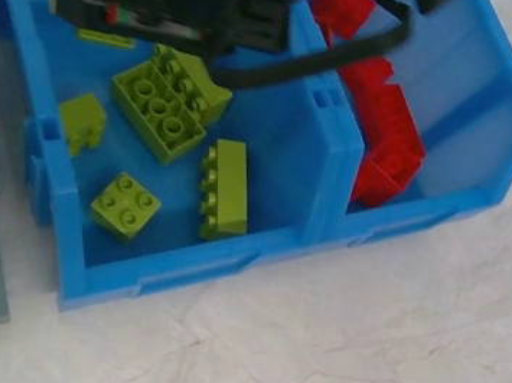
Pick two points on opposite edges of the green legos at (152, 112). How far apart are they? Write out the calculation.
True span ≈ 3.6 cm
Opposite edges: (134, 126), (177, 95)
Apparent span = √((177 - 134)² + (126 - 95)²) = 53 px
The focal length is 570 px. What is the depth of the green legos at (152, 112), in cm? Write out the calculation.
Distance = focal length × true span / apparent span = 570 × 3.6 / 53 = 38.7 cm
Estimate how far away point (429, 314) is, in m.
0.414
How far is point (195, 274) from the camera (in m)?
0.329
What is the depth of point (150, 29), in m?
0.230
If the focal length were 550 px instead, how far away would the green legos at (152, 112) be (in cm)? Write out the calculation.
Distance = focal length × true span / apparent span = 550 × 3.6 / 53 = 37.4 cm
